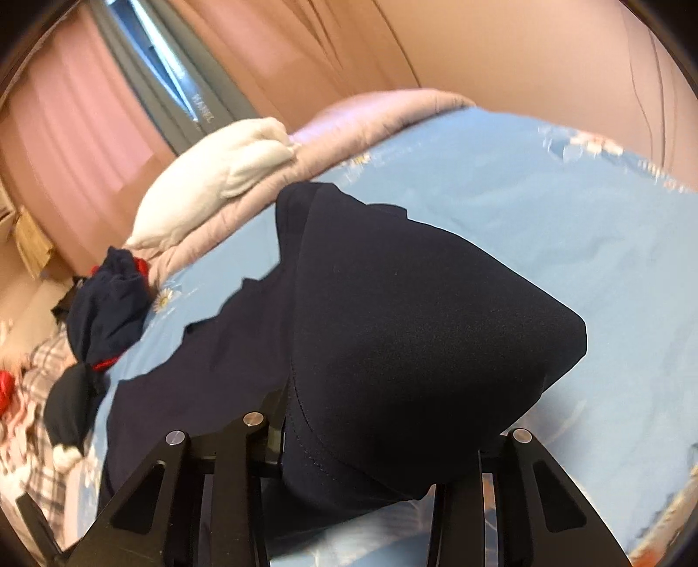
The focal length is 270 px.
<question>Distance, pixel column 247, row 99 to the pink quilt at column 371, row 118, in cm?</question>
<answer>Estimated: 81cm.</answer>
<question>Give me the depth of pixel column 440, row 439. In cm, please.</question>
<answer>Looks like 6cm.</answer>
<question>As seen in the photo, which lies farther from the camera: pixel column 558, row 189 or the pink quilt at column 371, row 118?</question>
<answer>Farther: the pink quilt at column 371, row 118</answer>
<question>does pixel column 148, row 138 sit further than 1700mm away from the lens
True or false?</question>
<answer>False.</answer>
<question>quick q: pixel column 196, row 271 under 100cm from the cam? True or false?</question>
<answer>True.</answer>
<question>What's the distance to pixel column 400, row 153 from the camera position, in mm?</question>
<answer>About 476mm.</answer>
